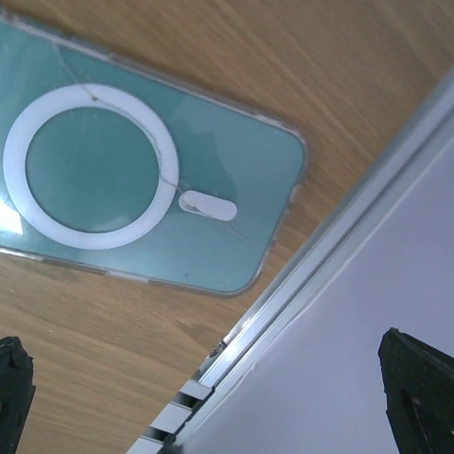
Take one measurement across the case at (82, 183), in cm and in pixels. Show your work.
Physical span ~ 7.6 cm
Edge pixels: (66, 264), (109, 52)
Apparent span = sqrt((109 - 66)**2 + (264 - 52)**2) = 216 px
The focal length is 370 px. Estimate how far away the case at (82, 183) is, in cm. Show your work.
Distance from the camera = focal length * physical span / apparent span = 370 * 7.6 / 216 = 13.0 cm
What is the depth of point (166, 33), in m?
0.122
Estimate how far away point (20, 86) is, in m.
0.113
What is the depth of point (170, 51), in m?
0.125
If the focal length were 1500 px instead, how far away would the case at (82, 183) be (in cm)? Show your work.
Distance from the camera = focal length * physical span / apparent span = 1500 * 7.6 / 216 = 52.8 cm
